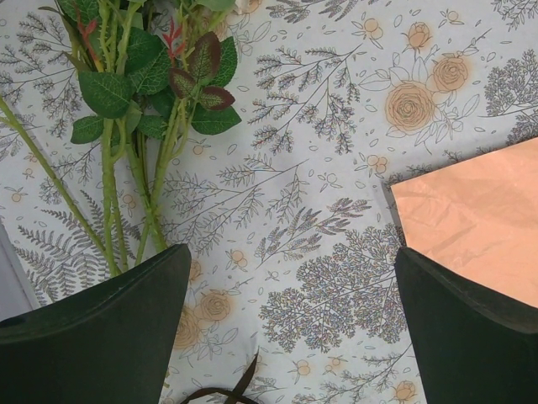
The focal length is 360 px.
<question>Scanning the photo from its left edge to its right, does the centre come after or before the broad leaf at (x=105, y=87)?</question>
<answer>after</answer>
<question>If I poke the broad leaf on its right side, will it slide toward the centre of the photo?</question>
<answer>no</answer>
